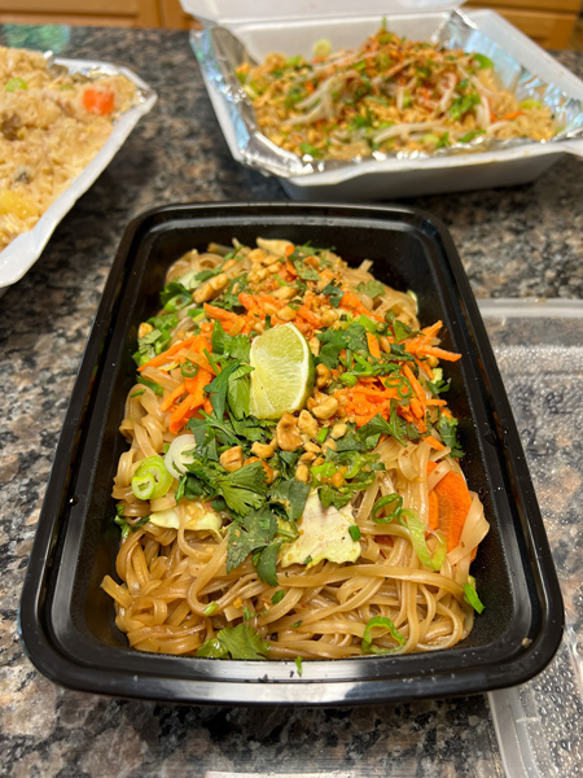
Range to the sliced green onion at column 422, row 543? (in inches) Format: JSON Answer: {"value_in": 9.7}
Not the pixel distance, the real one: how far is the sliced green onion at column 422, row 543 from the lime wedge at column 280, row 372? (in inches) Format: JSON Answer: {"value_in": 2.9}
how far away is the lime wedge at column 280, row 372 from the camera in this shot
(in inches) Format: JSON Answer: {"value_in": 10.2}
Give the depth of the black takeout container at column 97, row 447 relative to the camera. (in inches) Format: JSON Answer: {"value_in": 9.7}
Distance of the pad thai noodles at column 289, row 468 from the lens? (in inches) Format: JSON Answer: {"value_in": 9.8}
